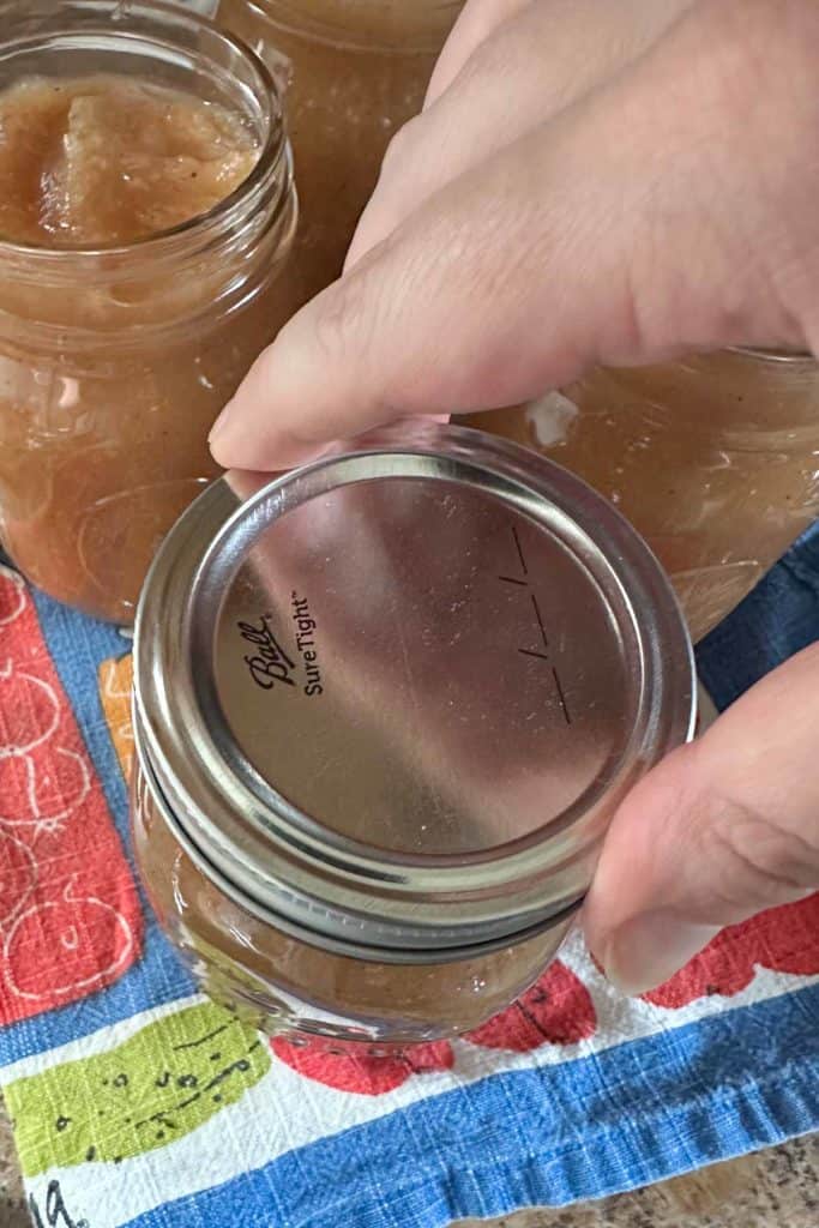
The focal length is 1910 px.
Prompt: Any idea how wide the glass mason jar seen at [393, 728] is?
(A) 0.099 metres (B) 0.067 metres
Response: (B) 0.067 metres

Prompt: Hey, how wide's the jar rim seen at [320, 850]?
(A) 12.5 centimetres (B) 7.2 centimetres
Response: (B) 7.2 centimetres

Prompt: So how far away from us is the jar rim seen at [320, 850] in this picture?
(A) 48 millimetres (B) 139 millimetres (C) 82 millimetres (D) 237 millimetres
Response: (D) 237 millimetres

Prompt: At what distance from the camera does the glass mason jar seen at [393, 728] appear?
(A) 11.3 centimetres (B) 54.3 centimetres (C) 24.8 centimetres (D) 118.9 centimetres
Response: (C) 24.8 centimetres

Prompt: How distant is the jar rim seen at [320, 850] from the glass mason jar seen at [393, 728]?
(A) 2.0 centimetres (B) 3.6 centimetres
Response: (A) 2.0 centimetres

